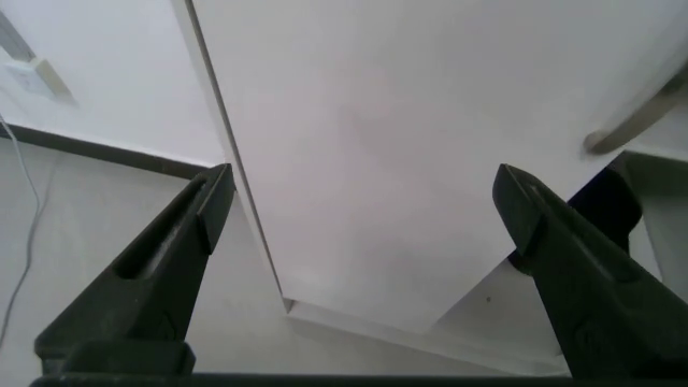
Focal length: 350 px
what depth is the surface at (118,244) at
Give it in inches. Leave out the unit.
28.4
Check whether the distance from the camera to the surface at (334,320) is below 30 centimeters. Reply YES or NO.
NO
